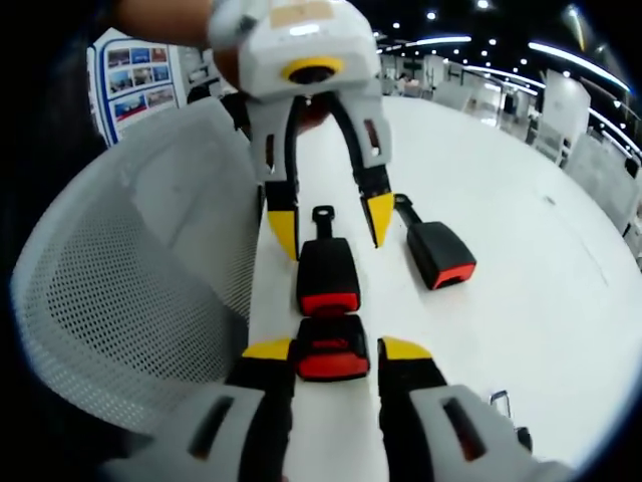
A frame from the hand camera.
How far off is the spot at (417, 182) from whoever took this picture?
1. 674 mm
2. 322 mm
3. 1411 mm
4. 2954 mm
2
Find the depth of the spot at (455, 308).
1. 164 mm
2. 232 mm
1
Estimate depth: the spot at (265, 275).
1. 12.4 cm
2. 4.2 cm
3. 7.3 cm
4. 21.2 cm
4
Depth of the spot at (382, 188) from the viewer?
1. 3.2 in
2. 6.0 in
2
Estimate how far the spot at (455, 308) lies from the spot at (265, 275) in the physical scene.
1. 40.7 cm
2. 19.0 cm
2
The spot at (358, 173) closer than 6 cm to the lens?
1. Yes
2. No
2
